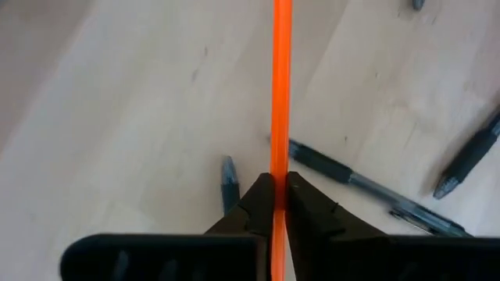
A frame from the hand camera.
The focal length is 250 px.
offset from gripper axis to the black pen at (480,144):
right: 0.135 m / up: 0.000 m
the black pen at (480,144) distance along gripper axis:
0.054 m
